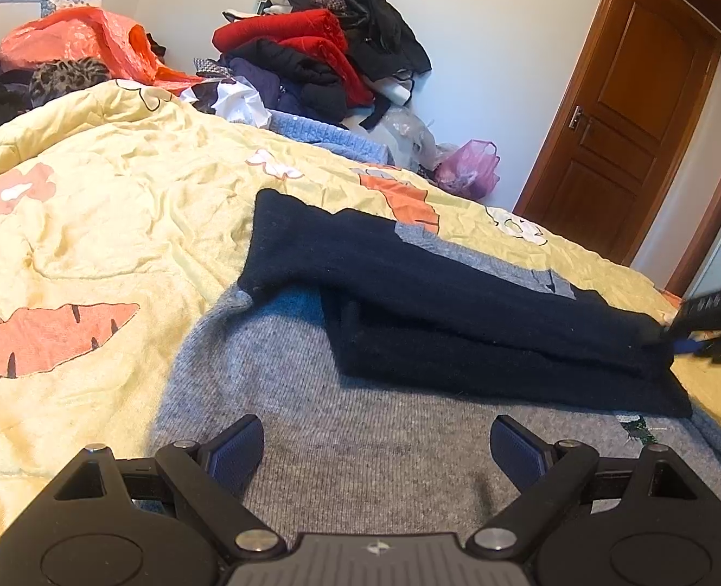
Question: What's the camera depth reading for the grey sweater at (383, 451)?
a: 0.154 meters
b: 0.086 meters
Answer: a

Question: Find which of pixel (301, 450) and the yellow quilt at (85, 223) lies farther from the camera.
a: the yellow quilt at (85, 223)
b: pixel (301, 450)
Answer: a

Question: What's the z-distance of pixel (656, 134) from the camera?
a: 1.824 meters
b: 1.038 meters
c: 0.591 meters
Answer: a

